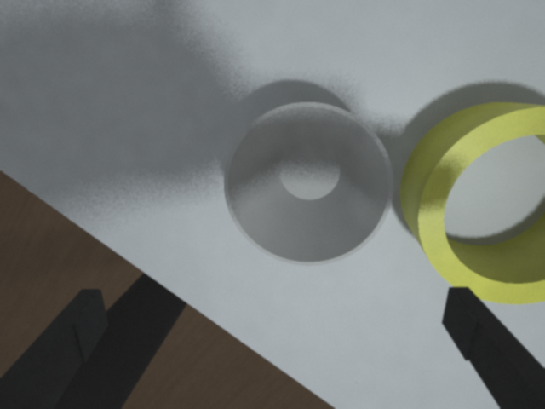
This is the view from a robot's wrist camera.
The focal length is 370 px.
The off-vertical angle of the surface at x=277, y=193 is 28 degrees.
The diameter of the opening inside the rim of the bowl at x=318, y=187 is 0.082 meters.
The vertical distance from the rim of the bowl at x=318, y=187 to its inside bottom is 0.044 meters.
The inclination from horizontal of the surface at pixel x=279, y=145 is 62 degrees.
